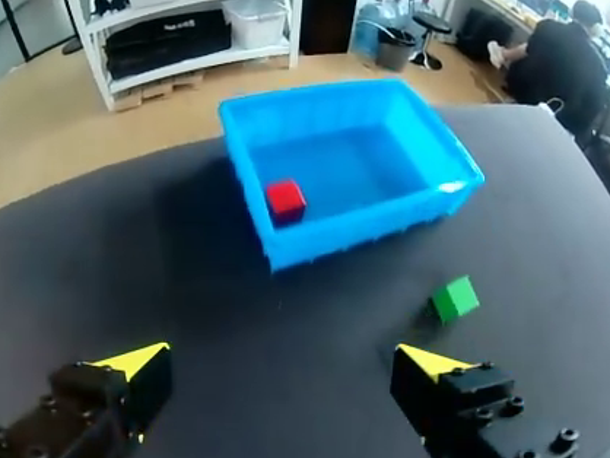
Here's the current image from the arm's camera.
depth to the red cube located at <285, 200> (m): 0.27
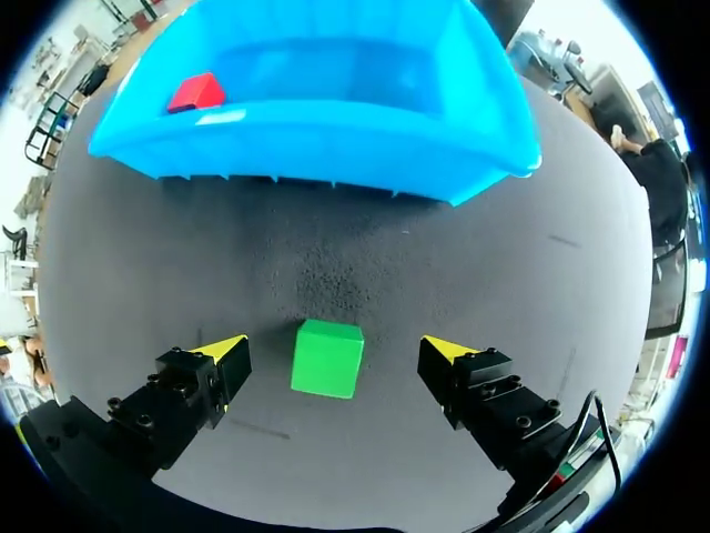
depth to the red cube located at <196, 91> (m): 0.10
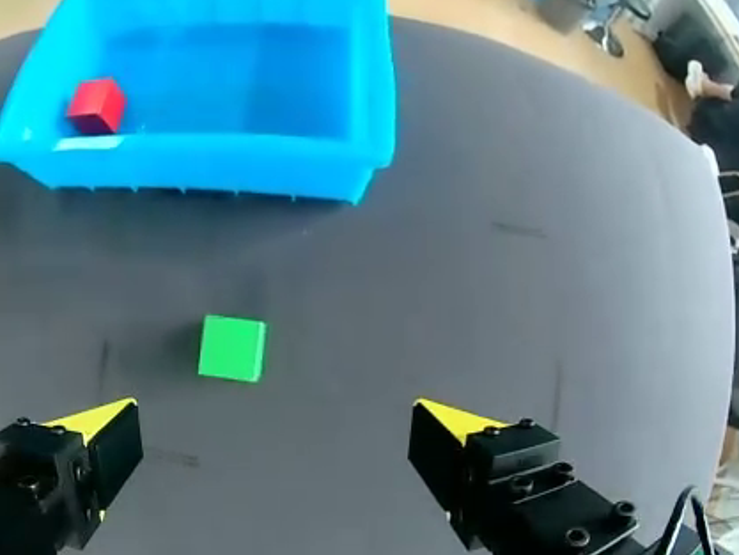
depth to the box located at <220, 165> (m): 0.17
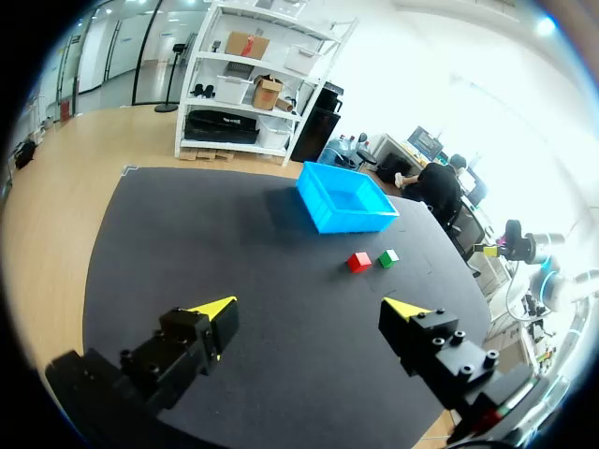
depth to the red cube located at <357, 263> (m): 0.36
